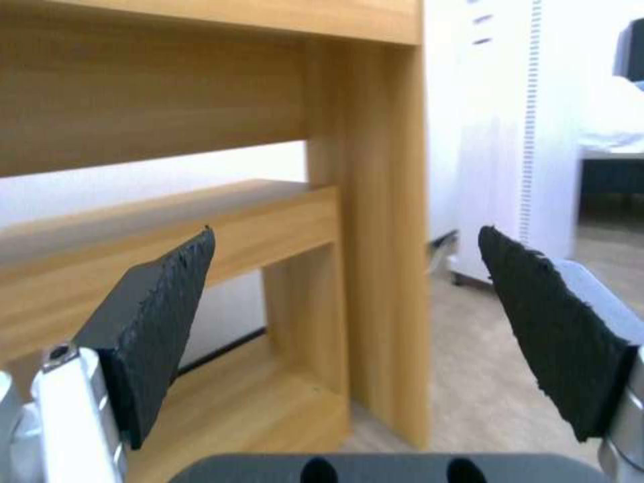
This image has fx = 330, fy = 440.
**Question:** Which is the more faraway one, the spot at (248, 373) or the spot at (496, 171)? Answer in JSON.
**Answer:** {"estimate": "spot at (496, 171)"}

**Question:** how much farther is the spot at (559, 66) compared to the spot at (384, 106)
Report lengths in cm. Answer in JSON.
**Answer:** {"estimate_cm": 51}

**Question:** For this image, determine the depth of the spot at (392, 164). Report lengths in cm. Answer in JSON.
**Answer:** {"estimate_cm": 67}

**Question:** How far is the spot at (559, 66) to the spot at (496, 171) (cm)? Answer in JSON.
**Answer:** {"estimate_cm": 34}

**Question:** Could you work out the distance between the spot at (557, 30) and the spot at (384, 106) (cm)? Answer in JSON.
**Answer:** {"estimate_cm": 91}

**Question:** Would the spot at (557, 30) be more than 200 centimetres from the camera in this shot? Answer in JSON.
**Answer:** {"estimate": false}

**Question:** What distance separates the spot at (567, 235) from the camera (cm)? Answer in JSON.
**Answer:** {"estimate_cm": 142}

